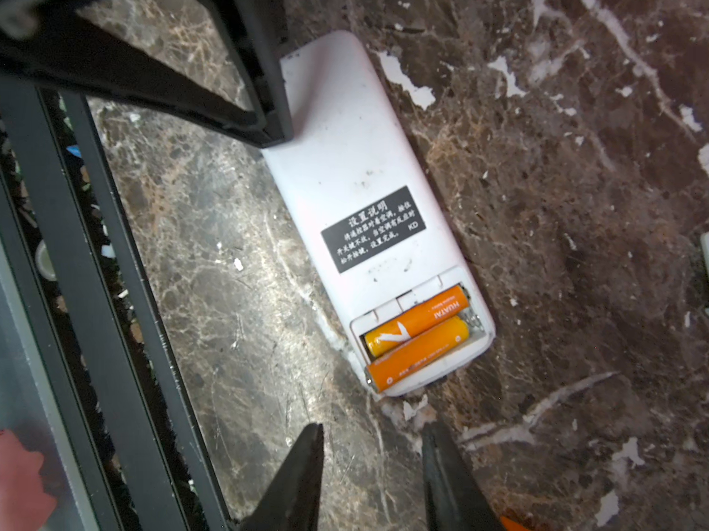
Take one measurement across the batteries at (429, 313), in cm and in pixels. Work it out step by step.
Physical span ≈ 4.2 cm
Opposite edges: (367, 347), (464, 295)
Span in pixels = √((464 − 367)² + (347 − 295)²) = 110 px
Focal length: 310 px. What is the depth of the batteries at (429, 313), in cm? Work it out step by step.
Depth = focal length × physical span / span in pixels = 310 × 4.2 / 110 = 11.8 cm
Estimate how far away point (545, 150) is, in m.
0.135
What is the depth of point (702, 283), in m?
0.133
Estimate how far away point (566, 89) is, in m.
0.134
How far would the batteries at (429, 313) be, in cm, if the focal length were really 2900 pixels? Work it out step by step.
Depth = focal length × physical span / span in pixels = 2900 × 4.2 / 110 = 110.7 cm
